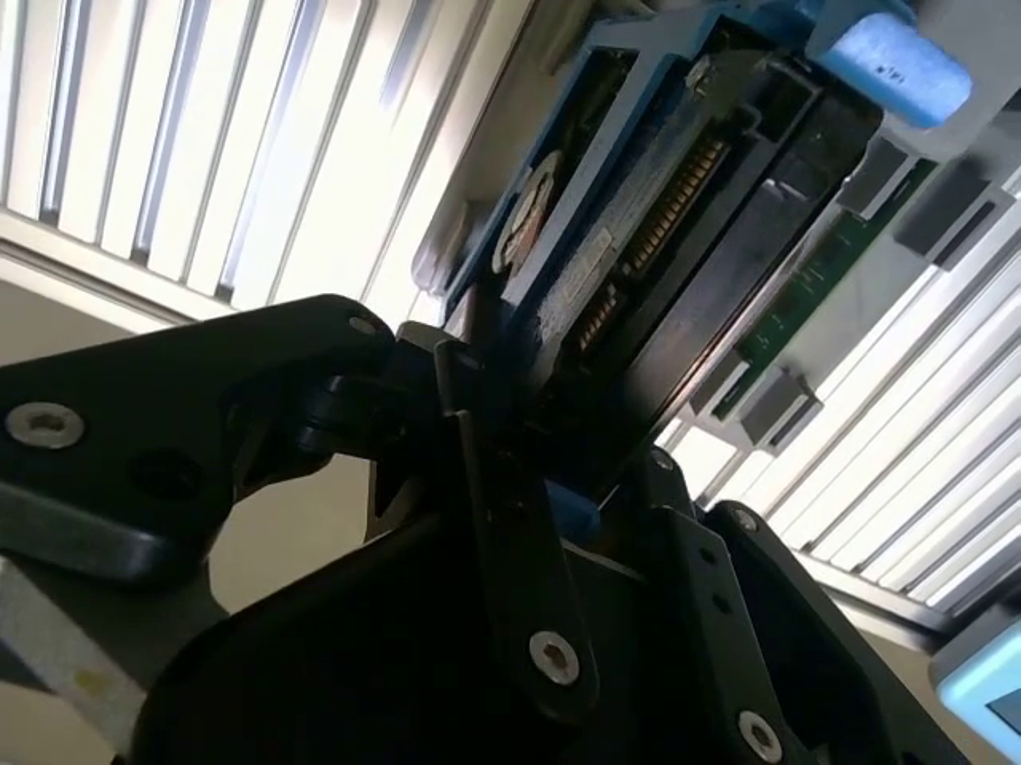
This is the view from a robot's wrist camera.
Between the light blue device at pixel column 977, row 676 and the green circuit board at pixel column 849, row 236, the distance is 29.5 cm.
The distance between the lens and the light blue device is 37.3 cm.
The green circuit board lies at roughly 26.2 cm from the camera.
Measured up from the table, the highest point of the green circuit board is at 2.7 cm.
